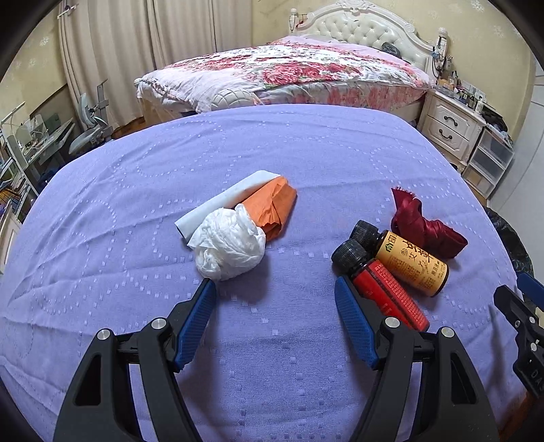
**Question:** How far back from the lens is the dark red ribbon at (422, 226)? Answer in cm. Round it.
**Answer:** 11

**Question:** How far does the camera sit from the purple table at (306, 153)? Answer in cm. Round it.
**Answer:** 20

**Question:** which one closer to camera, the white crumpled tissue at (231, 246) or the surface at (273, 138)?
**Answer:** white crumpled tissue at (231, 246)

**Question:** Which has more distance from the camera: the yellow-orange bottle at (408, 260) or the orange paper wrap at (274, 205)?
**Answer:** orange paper wrap

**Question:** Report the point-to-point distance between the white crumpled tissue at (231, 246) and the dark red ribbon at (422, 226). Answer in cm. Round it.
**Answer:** 12

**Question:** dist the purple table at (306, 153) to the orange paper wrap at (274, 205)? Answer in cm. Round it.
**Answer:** 9

